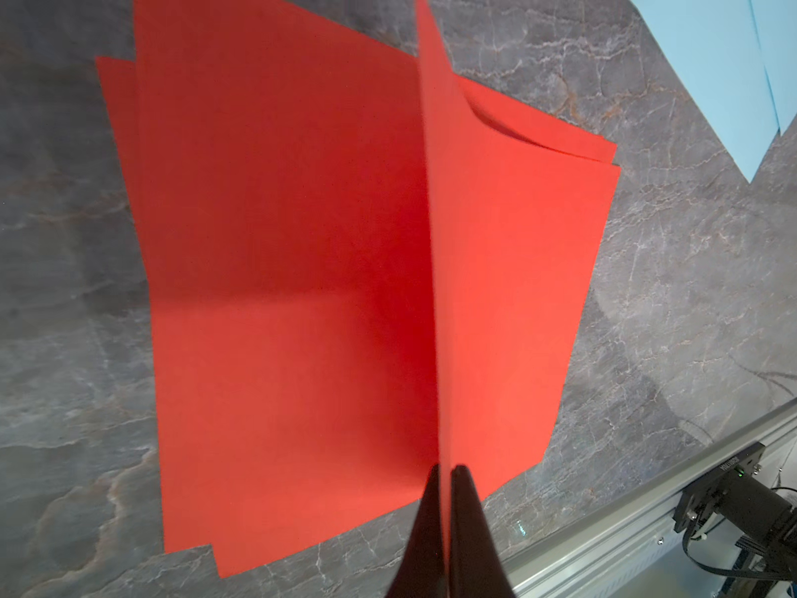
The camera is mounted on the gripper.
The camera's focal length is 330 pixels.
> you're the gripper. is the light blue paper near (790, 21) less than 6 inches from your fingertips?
No.
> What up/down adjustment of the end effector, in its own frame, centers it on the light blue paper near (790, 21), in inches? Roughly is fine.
up by 5
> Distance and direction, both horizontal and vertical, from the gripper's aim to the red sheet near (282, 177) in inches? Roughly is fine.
left by 2 / up by 3
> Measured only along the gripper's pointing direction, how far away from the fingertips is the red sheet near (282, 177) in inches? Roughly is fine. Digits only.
2
